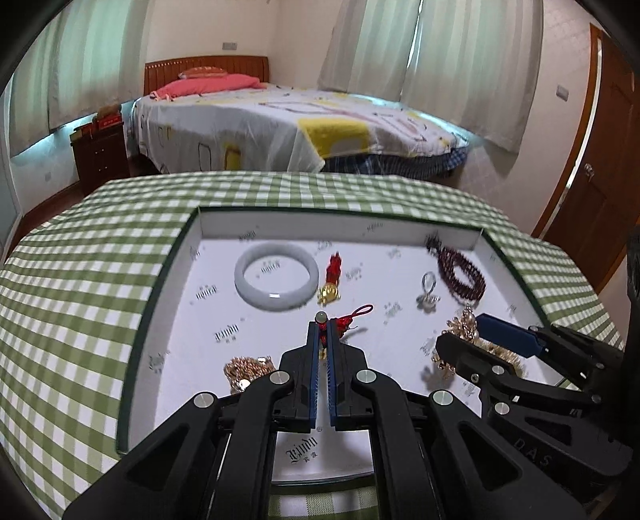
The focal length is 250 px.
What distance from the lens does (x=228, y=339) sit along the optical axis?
154mm

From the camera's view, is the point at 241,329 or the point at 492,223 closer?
the point at 241,329

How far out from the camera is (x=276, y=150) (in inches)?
18.00

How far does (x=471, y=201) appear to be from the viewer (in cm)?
47.2

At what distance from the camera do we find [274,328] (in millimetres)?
167

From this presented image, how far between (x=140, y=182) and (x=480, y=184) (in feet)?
6.029

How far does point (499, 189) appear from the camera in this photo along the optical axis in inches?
51.56

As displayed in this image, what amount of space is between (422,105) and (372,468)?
1.857 meters

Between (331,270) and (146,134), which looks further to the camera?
(146,134)

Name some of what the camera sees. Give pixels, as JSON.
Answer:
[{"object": "gold chain", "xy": [247, 370]}]

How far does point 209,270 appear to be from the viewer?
0.196 metres

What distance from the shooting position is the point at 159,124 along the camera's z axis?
86.9cm

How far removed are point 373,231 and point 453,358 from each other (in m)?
0.156

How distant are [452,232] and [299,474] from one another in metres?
0.280

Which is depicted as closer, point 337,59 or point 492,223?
point 492,223

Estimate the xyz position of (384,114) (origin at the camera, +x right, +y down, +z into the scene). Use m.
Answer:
(0.283, -0.699, 0.941)

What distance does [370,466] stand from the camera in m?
0.104

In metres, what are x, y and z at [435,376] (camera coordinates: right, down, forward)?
(0.082, 0.080, 0.152)
